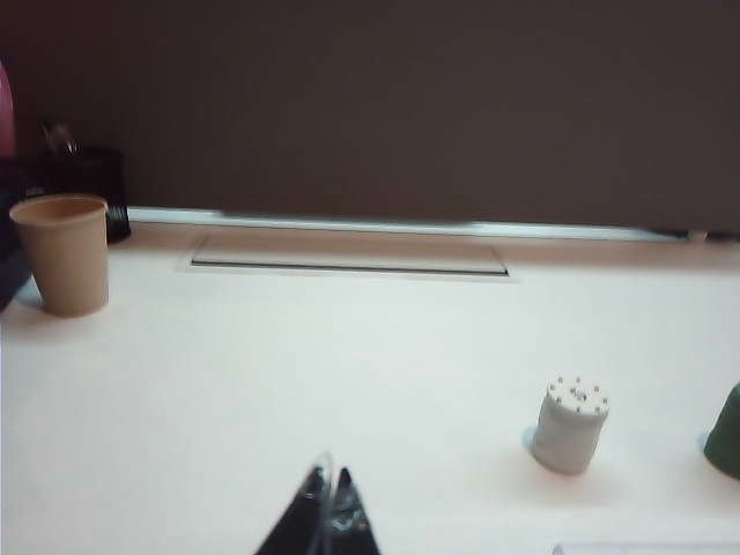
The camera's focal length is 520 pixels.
the tan paper cup longest visible dimension (centimetres) = 11
depth to the tan paper cup (centimetres) = 45
